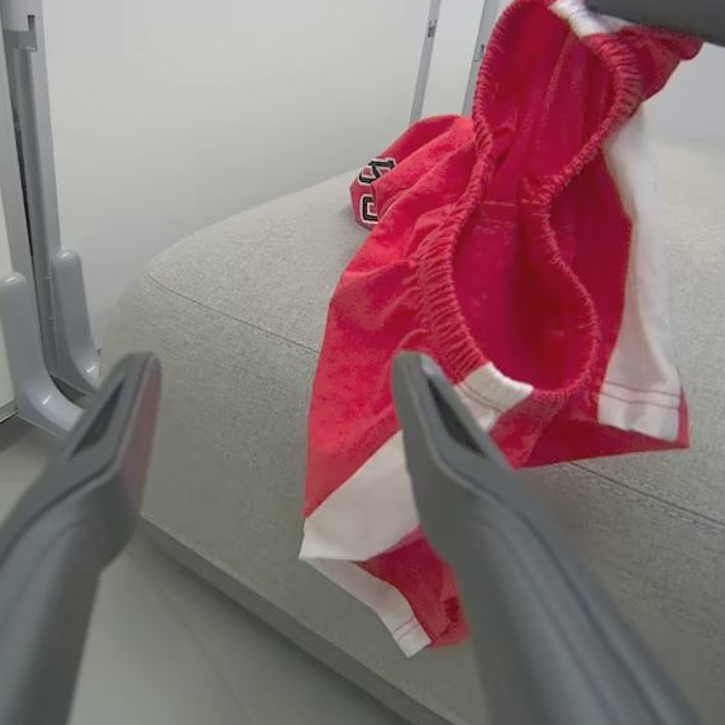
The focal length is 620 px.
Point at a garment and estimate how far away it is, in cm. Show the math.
Position in the image: (501, 278)
Endpoints: (344, 273), (665, 308)
Span in pixels = √((665 − 344)² + (308 − 273)²) = 323 px
Actual span ≈ 12.9 cm
Distance from the camera = focal length × actual span / span in pixels = 620 × 12.9 / 323 = 24.8 cm
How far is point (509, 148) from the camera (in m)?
0.251
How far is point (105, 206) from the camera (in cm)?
78.2
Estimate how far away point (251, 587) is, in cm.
50.4
